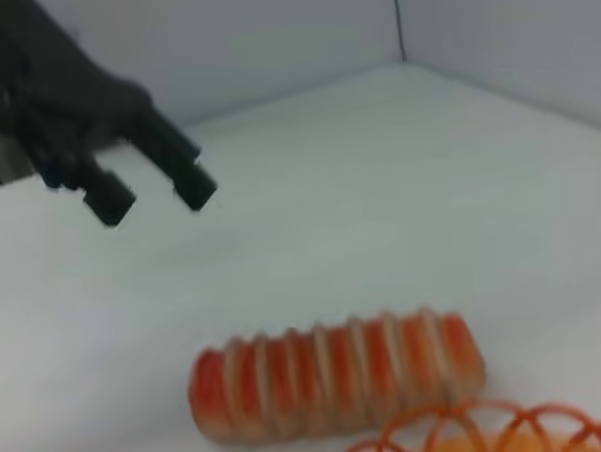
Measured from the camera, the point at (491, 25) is 80.6 cm away.
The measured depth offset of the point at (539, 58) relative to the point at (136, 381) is 24.6 cm.
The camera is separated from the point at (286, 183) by 73.7 cm.
